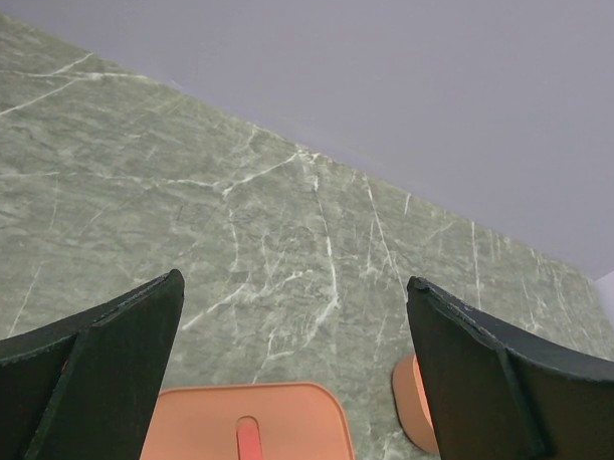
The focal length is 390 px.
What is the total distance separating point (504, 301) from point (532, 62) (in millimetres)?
352

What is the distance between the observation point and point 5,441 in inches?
2.57

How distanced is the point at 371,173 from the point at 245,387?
0.421 metres

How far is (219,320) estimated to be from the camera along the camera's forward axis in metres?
0.369

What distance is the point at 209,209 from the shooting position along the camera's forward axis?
0.444 m

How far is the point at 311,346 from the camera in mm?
400

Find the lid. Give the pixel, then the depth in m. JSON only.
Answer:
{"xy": [280, 425], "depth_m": 0.331}

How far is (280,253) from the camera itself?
455 millimetres

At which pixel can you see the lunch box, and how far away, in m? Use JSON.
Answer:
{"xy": [411, 400], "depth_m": 0.379}

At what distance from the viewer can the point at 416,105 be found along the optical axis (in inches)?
22.30

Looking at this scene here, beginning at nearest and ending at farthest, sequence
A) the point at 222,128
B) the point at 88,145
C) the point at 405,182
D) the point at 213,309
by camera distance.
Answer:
the point at 213,309 → the point at 88,145 → the point at 222,128 → the point at 405,182

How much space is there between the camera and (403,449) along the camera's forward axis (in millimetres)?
379

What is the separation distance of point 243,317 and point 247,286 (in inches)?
1.43

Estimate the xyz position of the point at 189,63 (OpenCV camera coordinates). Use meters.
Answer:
(-0.156, -0.221, 0.523)

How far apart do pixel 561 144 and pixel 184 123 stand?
0.563 metres

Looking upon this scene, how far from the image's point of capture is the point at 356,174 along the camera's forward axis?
24.84 inches

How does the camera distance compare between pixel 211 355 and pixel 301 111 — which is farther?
pixel 301 111

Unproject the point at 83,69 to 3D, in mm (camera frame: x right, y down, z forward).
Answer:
(-272, -195, 479)

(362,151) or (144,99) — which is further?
(362,151)
